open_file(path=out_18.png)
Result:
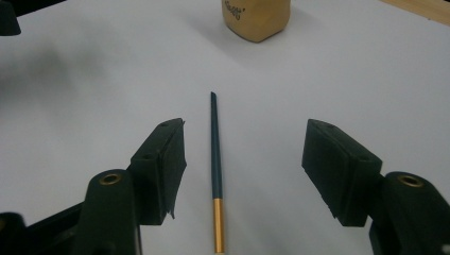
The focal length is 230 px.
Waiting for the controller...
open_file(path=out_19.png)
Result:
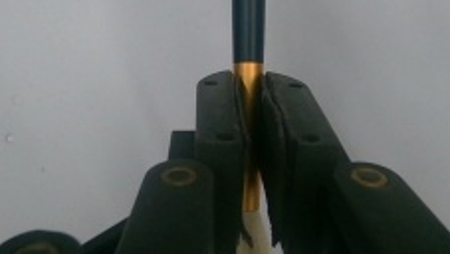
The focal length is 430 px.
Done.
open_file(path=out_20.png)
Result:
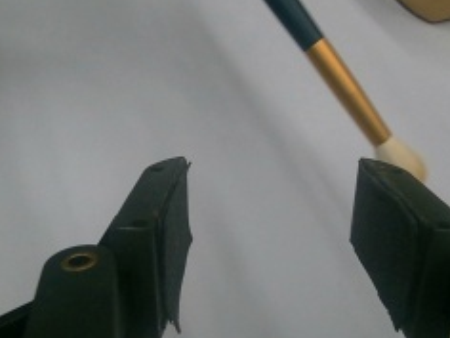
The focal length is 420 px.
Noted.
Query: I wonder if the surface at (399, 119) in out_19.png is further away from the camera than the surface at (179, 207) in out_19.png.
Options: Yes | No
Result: Yes
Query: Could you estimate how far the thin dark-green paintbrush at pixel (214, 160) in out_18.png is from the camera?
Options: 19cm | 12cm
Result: 19cm
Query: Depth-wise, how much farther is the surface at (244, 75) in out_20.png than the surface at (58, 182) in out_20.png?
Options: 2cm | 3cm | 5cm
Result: 5cm
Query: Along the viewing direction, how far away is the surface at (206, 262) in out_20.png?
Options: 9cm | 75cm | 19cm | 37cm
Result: 19cm
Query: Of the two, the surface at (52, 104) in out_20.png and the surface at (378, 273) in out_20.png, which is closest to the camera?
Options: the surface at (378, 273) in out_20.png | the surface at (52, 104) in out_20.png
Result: the surface at (378, 273) in out_20.png
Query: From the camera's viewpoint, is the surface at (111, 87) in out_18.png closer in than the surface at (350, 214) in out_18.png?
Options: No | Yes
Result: No
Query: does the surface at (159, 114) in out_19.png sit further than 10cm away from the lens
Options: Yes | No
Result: Yes
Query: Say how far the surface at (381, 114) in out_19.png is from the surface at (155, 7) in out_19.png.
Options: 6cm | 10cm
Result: 10cm
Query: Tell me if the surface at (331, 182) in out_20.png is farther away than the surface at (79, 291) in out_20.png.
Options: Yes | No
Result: Yes
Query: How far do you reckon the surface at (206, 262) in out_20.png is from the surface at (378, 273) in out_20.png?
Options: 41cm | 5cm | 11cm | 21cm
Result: 11cm
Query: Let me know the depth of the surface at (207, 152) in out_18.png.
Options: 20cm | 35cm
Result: 20cm
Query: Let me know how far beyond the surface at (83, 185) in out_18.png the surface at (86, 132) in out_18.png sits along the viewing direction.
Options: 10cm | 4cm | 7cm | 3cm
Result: 3cm
